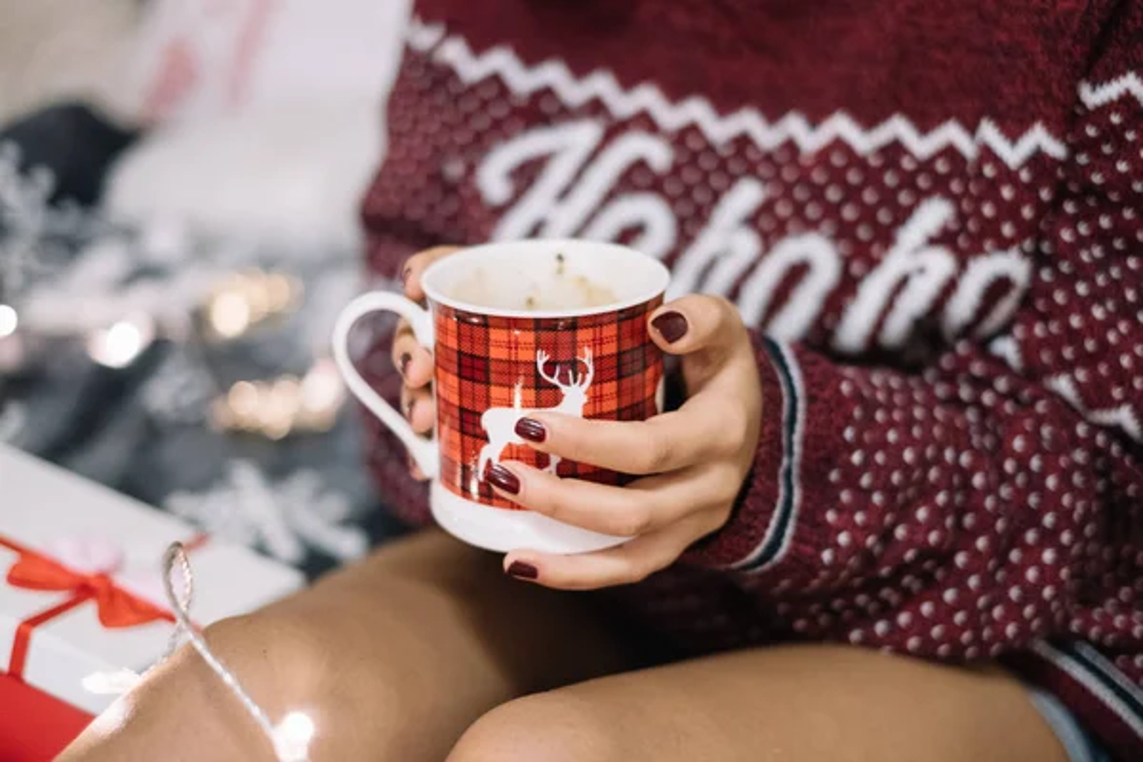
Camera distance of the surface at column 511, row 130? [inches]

30.1 inches.

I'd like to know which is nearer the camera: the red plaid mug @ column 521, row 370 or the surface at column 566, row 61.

The red plaid mug @ column 521, row 370.

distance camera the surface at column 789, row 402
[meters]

0.644 meters.

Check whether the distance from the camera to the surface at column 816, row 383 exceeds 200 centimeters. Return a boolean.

False

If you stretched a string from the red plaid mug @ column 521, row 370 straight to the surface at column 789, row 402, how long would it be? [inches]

5.1 inches.

